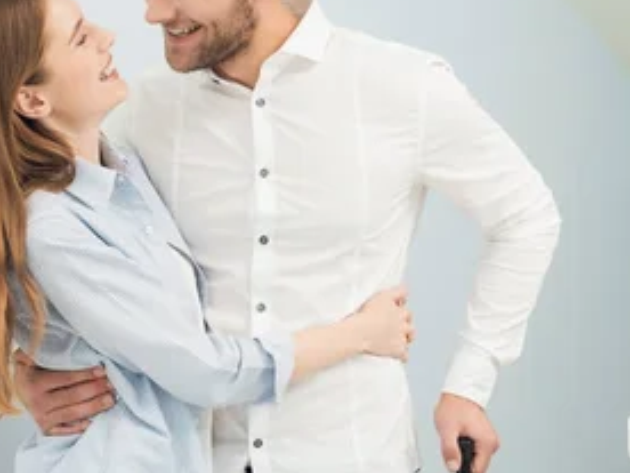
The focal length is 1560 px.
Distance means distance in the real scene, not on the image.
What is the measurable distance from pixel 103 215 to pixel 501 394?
173 centimetres

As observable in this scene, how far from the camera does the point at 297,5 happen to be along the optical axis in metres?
1.87

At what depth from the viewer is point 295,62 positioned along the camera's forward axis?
71.1 inches

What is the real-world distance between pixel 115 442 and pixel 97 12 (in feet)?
2.72

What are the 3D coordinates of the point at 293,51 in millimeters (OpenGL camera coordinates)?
(-25, 213, -1789)

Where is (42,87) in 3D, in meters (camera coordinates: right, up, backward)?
(-0.28, 0.15, -1.62)

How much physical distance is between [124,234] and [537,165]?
1.86m

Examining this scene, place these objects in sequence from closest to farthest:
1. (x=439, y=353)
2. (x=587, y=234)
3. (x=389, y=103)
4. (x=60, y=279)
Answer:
(x=60, y=279) < (x=389, y=103) < (x=439, y=353) < (x=587, y=234)

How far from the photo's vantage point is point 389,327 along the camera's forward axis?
1.75 m

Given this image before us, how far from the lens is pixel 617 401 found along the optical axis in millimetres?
3719

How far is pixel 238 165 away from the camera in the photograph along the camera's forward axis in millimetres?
1793

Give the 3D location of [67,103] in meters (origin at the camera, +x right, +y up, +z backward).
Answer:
(-0.26, 0.14, -1.63)

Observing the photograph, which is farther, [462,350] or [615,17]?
[615,17]

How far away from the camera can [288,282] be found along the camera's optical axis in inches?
70.3

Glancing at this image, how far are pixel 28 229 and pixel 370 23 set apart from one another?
1379 millimetres

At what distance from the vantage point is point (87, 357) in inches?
64.5

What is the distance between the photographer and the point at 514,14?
327cm

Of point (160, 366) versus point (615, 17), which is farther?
point (615, 17)

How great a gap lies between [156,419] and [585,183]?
2.07 meters

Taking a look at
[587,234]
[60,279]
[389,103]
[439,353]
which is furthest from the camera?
[587,234]

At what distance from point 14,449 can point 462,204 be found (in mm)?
707

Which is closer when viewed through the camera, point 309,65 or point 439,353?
point 309,65

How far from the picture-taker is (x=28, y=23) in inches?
63.1
